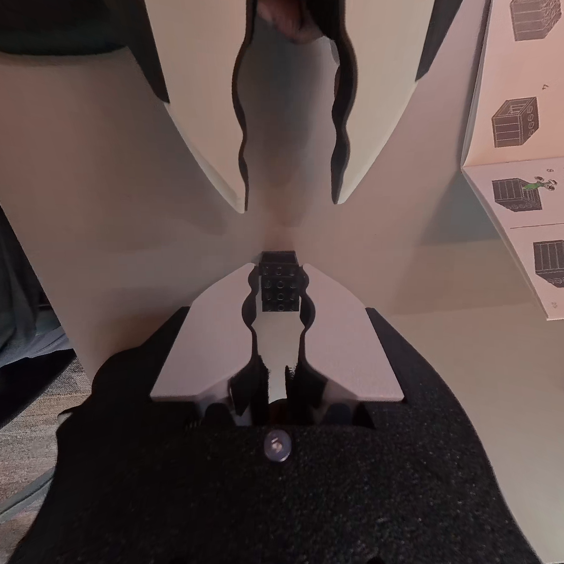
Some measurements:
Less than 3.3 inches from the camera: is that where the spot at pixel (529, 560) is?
Yes
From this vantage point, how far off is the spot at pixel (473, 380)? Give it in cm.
Roughly 23 centimeters
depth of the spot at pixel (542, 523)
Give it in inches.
Roughly 13 inches
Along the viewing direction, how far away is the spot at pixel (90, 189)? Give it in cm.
Roughly 15 centimeters
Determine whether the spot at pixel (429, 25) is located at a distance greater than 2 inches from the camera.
Yes
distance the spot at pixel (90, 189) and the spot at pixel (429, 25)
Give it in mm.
Roughly 185 millimeters
